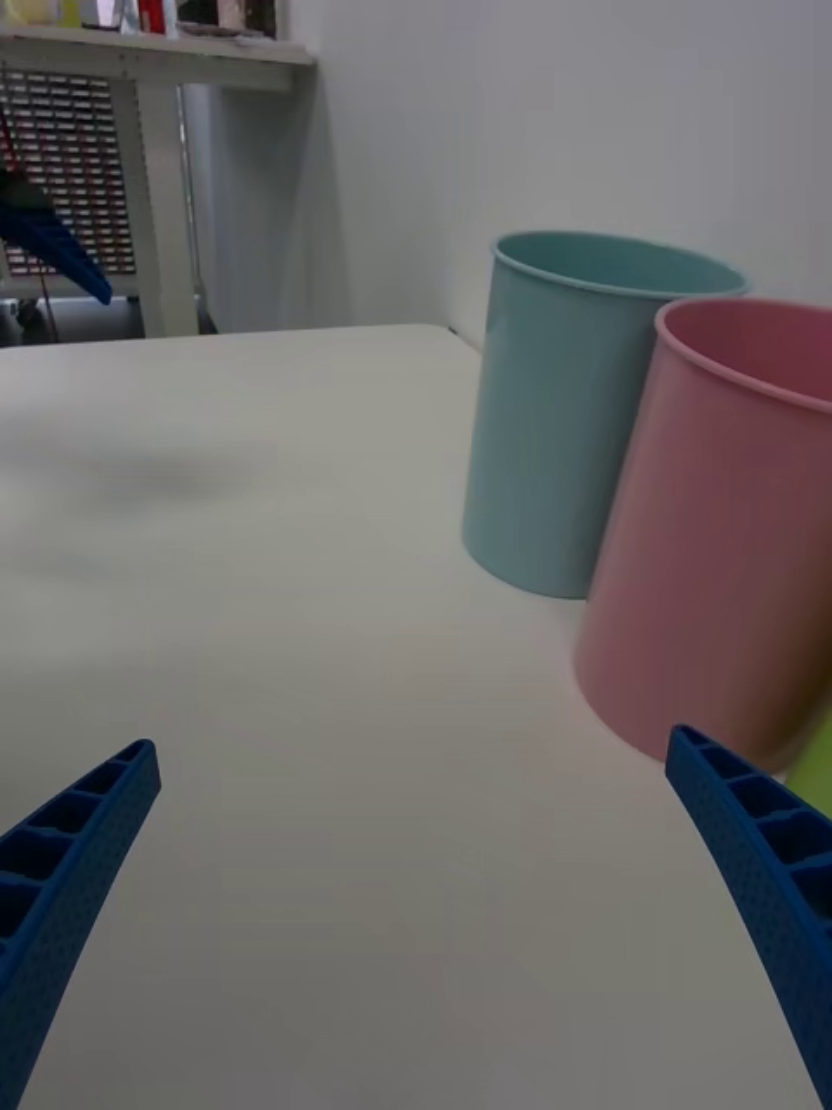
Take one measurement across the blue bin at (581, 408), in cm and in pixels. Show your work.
Actual span ≈ 26.0 cm
Opposite edges: (469, 554), (635, 239)
Span in the image = √((635 − 469)² + (554 − 239)²) = 356 px
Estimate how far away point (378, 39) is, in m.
1.038
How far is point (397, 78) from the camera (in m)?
1.002
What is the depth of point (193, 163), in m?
2.683
